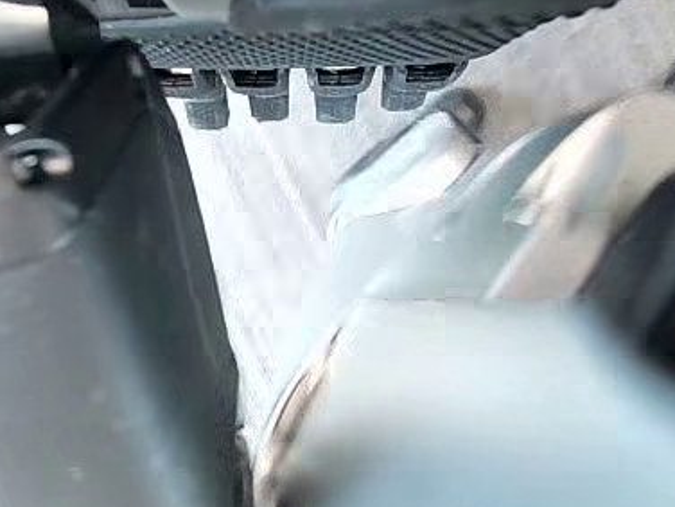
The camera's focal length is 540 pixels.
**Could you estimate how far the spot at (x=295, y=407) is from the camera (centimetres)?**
about 10.7 cm

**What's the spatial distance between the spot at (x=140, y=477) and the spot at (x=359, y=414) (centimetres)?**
about 4.1 cm

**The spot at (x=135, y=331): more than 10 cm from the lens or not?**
nope

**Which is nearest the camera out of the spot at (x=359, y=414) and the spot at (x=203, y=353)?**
the spot at (x=203, y=353)

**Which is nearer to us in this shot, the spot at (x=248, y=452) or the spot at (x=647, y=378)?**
the spot at (x=248, y=452)

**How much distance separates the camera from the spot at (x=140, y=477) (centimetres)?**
about 6.2 cm

